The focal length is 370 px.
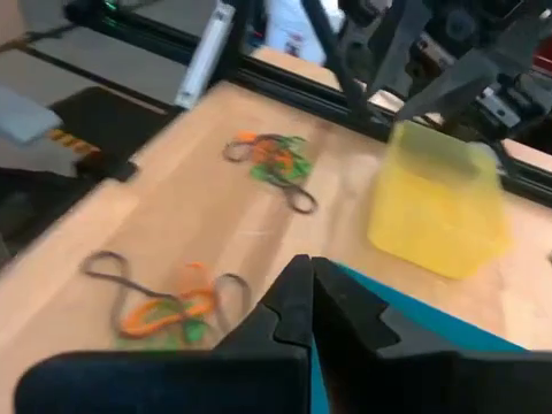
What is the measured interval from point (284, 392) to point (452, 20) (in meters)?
0.318

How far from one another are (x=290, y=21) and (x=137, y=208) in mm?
2030

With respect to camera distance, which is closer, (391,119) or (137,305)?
(137,305)

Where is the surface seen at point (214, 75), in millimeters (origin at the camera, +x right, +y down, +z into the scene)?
(-95, -203, 575)

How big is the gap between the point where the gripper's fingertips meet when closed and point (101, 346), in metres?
0.214

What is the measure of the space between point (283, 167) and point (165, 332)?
9.42 inches

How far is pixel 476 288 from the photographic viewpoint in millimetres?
392

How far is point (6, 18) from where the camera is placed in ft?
6.701

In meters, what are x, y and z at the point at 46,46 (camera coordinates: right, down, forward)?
(-1.306, -0.912, 2.109)

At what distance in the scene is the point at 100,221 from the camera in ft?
1.096

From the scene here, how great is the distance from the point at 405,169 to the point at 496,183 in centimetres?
11.4

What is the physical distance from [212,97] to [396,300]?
0.392 meters

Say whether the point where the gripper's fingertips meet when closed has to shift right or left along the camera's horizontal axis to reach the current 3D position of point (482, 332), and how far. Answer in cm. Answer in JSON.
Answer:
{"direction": "right", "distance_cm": 13.7}

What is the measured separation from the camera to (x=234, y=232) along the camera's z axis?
363mm

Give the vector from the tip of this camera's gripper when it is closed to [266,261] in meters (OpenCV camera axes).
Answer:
(-0.020, 0.032, 0.239)

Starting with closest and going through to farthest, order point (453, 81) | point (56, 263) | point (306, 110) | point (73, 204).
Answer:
point (453, 81), point (56, 263), point (73, 204), point (306, 110)

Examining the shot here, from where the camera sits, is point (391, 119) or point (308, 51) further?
point (308, 51)

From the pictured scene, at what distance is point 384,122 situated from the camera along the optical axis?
0.558 m

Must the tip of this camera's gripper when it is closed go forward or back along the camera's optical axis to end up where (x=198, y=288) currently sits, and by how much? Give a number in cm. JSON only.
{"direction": "forward", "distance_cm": 20.1}

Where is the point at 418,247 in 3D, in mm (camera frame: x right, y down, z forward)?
(144, 41, 378)

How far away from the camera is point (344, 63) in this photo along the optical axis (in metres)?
0.511

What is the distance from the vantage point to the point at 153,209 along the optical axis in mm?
359

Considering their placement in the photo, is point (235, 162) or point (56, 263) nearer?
point (56, 263)

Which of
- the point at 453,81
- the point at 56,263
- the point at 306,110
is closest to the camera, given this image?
the point at 453,81

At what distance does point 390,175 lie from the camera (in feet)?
1.268

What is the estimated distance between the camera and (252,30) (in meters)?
0.553

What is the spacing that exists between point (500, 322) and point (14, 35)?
2.686m
